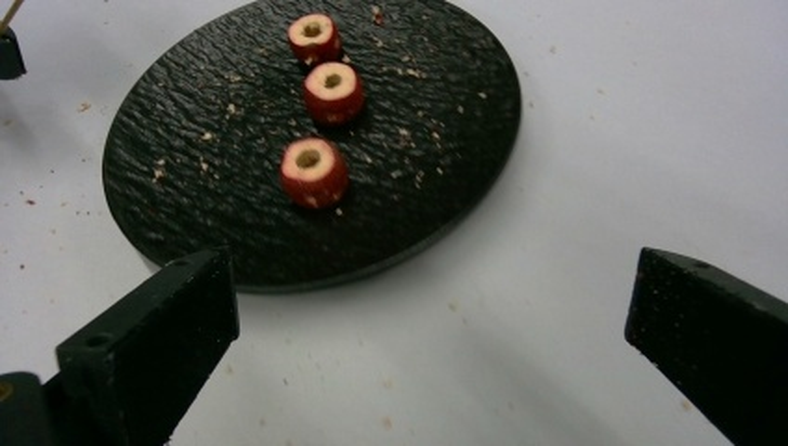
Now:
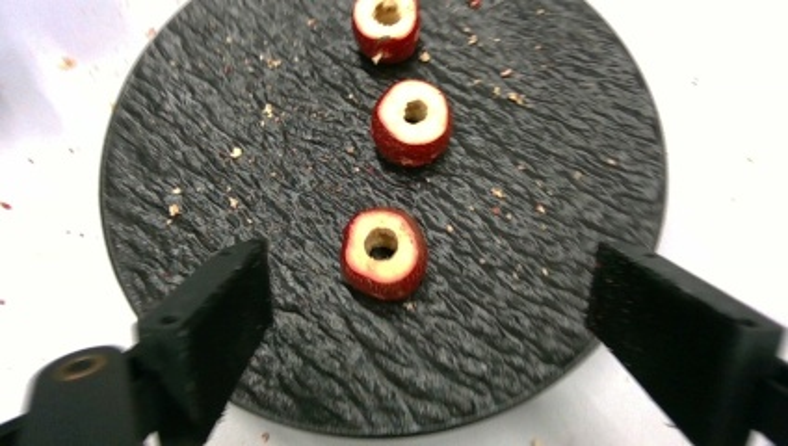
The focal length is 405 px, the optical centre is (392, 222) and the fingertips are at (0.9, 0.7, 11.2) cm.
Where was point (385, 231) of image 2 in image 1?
[310, 151]
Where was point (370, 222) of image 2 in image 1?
[300, 147]
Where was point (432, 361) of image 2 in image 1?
[356, 241]
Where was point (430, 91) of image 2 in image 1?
[342, 68]
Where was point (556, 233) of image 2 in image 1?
[447, 147]
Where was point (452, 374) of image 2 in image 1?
[371, 245]
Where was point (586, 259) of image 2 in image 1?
[469, 158]
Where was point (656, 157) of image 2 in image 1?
[513, 85]
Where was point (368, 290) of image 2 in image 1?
[302, 194]
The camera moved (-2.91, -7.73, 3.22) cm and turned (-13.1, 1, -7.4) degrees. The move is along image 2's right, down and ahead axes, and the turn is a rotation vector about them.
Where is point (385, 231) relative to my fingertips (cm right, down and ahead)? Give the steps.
Same point in image 1: (310, 151)
Lens distortion: small
With the camera's turn undone = (310, 151) rotated by (13.1, -1, 7.4) degrees = (313, 38)
Shift in y = 38 - 231 = -193 px
Pixels from centre = 38 - 222 = -184 px
Depth = (focal length · move down - pixels from centre · move ahead) / shift = (405 · (-7.73) - (-184) · 3.22) / (-193) = (-3130.65 - (-592.48)) / (-193) = -2538.17 / (-193) = 13.2 cm
Right of the camera = (x - centre x) · depth / focal length = (385 - 392) · 13.2 / 405 = -0.2 cm
Down from the camera = (y - centre y) · depth / focal length = (231 - 222) · 13.2 / 405 = 0.3 cm
Offset = (right, down, depth) - fingertips = (-0.2, 0.3, 13.2) - (0.9, 0.7, 11.2) = (-1.1, -0.4, 2.0) cm
Between the fingers? no
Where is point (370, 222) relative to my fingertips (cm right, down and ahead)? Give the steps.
Same point in image 1: (300, 147)
Lens distortion: small
With the camera's turn undone = (300, 147) rotated by (13.1, -1, 7.4) degrees = (303, 32)
Shift in y = 32 - 222 = -190 px
Pixels from centre = 32 - 222 = -190 px
Depth = (focal length · move down - pixels from centre · move ahead) / shift = (405 · (-7.73) - (-190) · 3.22) / (-190) = (-3130.65 - (-611.8)) / (-190) = -2518.85 / (-190) = 13.3 cm
Right of the camera = (x - centre x) · depth / focal length = (370 - 392) · 13.3 / 405 = -0.7 cm
Down from the camera = (y - centre y) · depth / focal length = (222 - 222) · 13.3 / 405 = 0.0 cm
Offset = (right, down, depth) - fingertips = (-0.7, 0.0, 13.3) - (0.9, 0.7, 11.2) = (-1.6, -0.7, 2.1) cm
Between the fingers? no
